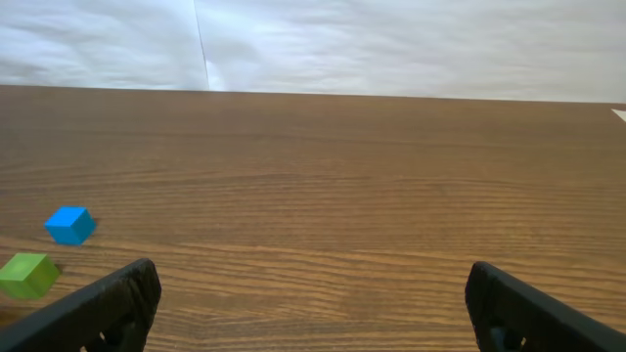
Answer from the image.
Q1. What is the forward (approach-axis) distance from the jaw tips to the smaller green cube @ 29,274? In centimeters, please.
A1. 11.3 cm.

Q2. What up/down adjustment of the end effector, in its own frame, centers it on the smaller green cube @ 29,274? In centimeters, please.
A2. Down: 11.6 cm.

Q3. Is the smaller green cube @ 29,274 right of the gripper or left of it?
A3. Left.

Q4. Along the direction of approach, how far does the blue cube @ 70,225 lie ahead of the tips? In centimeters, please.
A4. 16.7 cm.

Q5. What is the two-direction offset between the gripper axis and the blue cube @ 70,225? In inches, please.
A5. Left: 9.1 in and down: 4.2 in.

